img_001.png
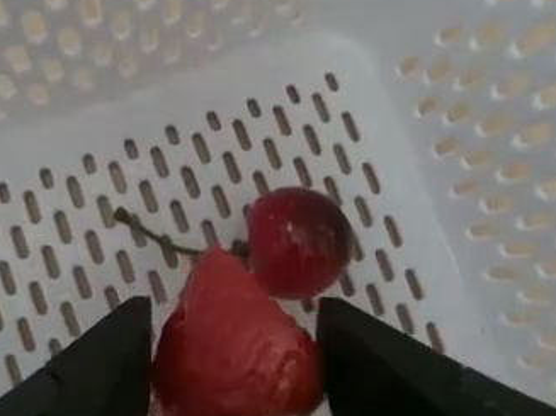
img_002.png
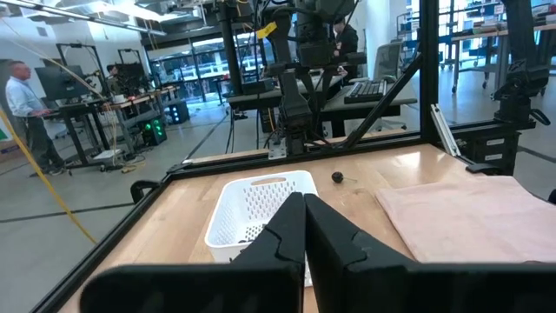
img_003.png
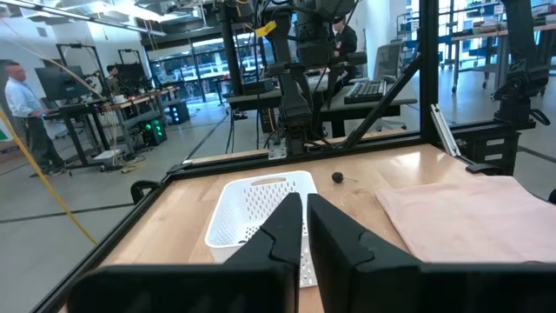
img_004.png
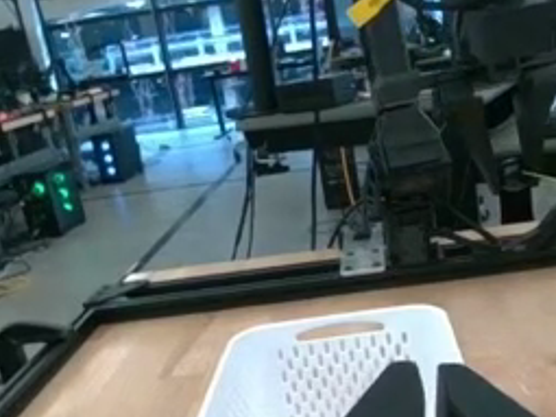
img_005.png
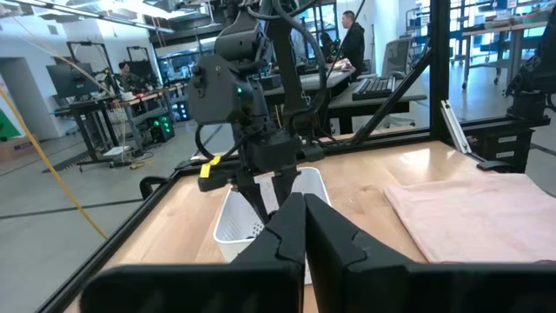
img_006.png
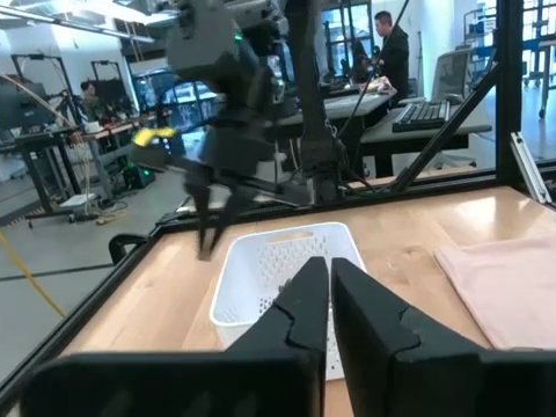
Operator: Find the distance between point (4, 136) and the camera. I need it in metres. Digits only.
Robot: 3.904
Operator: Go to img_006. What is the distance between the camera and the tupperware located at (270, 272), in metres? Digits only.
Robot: 0.508
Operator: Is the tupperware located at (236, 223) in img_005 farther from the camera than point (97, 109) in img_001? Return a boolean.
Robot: true
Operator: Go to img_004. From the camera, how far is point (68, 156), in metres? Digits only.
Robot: 4.800
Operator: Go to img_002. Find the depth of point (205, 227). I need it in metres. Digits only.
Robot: 0.533
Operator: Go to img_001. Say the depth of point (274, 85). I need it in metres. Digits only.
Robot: 0.143
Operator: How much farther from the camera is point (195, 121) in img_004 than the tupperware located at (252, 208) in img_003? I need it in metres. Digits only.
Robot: 4.594
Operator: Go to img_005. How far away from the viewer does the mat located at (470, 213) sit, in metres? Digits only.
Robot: 0.431
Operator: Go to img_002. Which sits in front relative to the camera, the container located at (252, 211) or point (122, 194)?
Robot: container located at (252, 211)
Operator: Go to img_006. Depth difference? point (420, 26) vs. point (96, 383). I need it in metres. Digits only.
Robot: 3.659
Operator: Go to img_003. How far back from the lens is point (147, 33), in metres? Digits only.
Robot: 4.640
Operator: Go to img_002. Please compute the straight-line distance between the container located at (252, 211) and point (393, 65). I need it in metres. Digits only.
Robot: 3.267
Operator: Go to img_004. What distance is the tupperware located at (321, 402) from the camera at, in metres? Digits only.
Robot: 0.499
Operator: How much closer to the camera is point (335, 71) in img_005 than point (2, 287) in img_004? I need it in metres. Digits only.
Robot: 2.312
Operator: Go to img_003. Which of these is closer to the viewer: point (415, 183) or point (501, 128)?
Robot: point (415, 183)
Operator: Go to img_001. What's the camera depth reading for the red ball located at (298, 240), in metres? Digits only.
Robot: 0.120
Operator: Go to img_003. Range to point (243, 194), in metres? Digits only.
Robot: 0.497
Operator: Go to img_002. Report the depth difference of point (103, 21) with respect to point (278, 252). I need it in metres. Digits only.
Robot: 4.262
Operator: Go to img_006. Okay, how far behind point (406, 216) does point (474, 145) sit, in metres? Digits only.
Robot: 0.332
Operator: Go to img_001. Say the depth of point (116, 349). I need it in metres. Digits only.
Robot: 0.078
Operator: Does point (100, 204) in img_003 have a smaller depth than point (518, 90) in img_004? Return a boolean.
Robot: false
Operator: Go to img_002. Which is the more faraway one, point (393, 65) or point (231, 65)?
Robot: point (393, 65)
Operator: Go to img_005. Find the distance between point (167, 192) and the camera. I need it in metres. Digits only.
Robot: 0.708
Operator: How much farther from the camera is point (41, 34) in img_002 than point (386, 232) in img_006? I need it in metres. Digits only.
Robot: 3.508
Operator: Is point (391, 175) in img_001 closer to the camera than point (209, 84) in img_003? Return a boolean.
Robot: true
